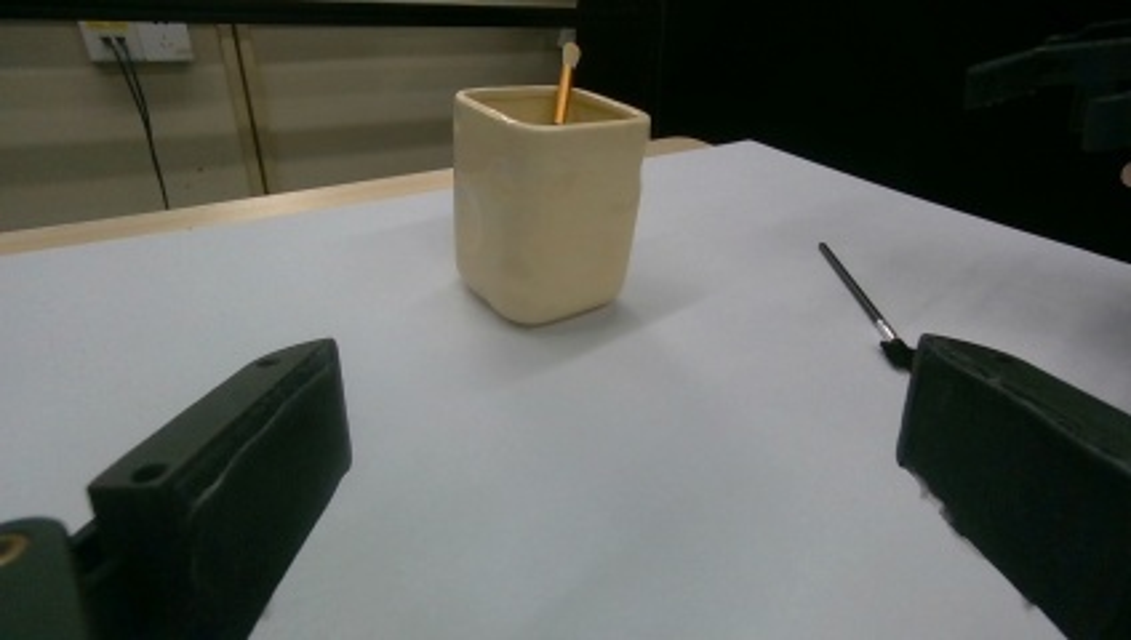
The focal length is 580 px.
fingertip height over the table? The drop is 0.111m.
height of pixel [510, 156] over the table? It's 0.096m up.
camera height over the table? The camera is at 0.175m.
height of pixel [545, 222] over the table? It's 0.067m up.
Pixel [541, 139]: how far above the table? It's 0.106m up.
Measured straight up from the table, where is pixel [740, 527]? Its height is 0.000m.
